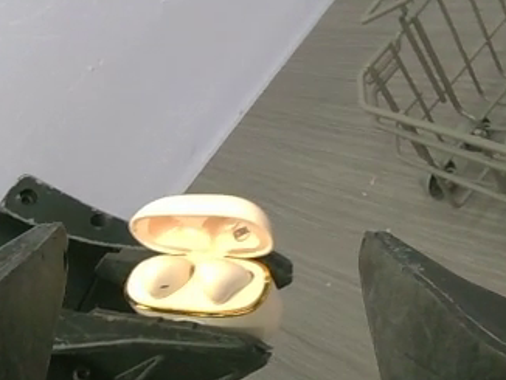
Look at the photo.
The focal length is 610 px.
Q: How far off is the cream-white earbud at pixel (221,278) from whoever took this picture? (in centimetres) Leave out the unit.
A: 19.8
Q: Please report the left/right offset of the cream-white earbud at pixel (221,278) from the gripper. (in centimetres)
A: 0.3 right
